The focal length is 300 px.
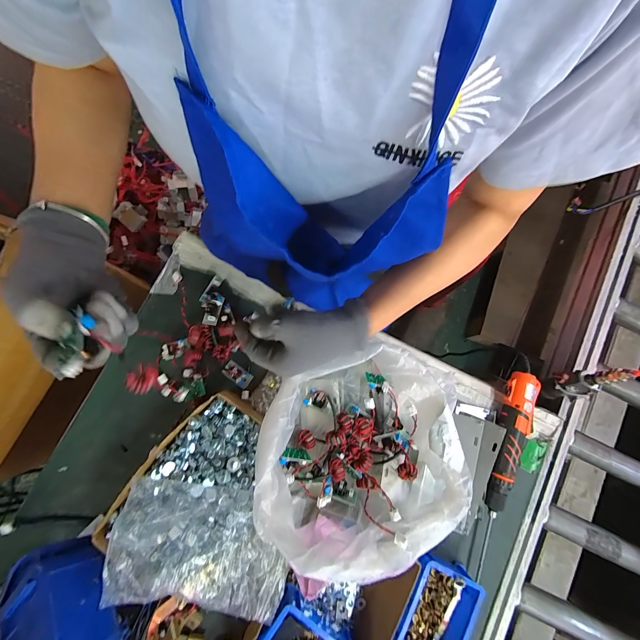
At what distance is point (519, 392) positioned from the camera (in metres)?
0.52

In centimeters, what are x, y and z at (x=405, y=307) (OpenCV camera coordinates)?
(9.0, -1.3, 31.9)

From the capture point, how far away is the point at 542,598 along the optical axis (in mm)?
543

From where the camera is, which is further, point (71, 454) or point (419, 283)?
point (71, 454)

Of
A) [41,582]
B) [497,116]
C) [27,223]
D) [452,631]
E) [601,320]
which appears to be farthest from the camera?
[601,320]

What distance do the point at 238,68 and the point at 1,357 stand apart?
2.081 ft

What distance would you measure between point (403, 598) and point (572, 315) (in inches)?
24.79

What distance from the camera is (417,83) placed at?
0.517ft

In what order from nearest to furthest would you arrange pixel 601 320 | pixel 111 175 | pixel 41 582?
pixel 111 175 → pixel 41 582 → pixel 601 320

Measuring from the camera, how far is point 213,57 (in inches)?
6.26

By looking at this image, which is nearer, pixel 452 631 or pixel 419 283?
pixel 419 283

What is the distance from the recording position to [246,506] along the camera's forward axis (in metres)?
0.44

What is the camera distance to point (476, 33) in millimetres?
129

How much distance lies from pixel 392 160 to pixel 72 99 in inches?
12.01

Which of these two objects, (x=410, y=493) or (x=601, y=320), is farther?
(x=601, y=320)

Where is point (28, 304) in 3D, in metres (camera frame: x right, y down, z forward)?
(-0.209, -0.011, 0.218)

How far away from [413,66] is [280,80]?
6.7cm

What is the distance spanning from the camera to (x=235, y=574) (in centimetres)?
41.0

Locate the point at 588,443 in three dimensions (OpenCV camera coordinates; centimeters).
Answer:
(52.8, 24.4, 59.9)

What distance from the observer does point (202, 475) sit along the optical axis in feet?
1.45

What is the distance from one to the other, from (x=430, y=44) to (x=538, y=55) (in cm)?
5.2

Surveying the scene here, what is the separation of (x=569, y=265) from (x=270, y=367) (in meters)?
1.44

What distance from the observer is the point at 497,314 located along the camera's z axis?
4.080 ft
